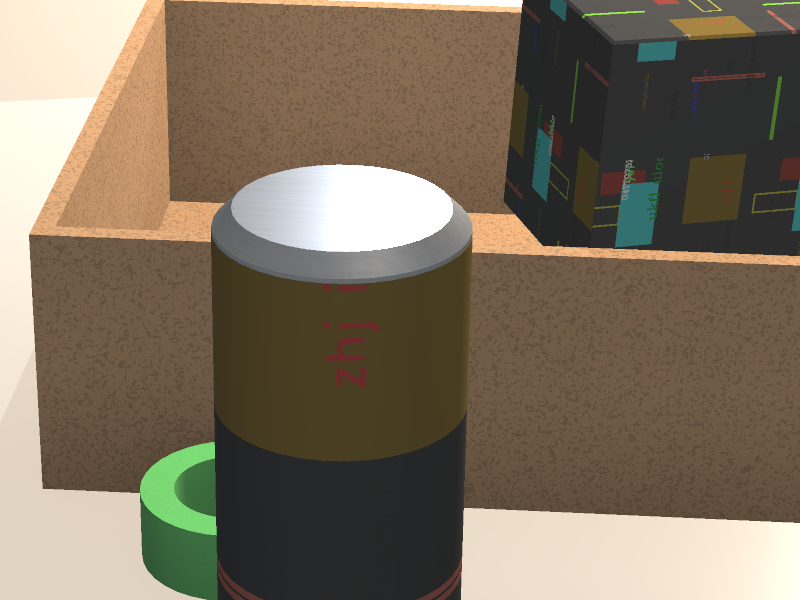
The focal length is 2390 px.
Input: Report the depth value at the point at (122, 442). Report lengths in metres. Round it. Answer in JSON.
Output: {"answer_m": 0.64}
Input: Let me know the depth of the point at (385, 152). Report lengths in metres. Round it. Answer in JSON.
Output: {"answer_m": 0.81}
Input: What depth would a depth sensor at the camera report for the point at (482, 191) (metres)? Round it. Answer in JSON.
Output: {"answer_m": 0.81}
